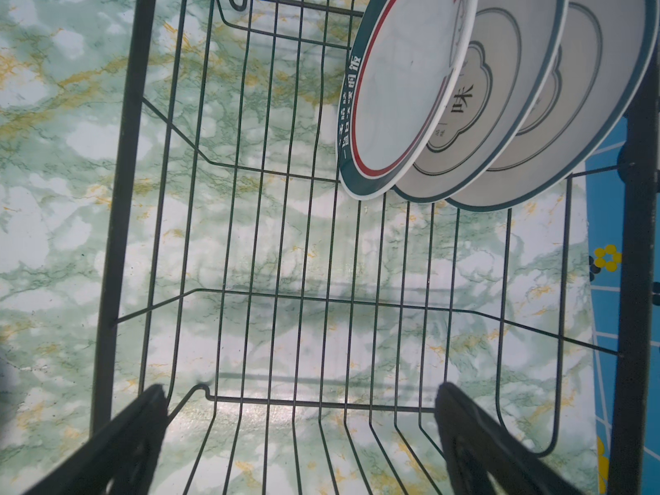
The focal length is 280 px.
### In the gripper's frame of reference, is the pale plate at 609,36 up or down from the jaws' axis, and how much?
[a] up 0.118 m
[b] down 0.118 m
[a]

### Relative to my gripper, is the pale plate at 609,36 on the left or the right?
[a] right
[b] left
[a]

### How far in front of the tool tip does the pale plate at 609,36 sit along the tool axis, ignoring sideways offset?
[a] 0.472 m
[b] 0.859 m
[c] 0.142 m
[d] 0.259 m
[c]

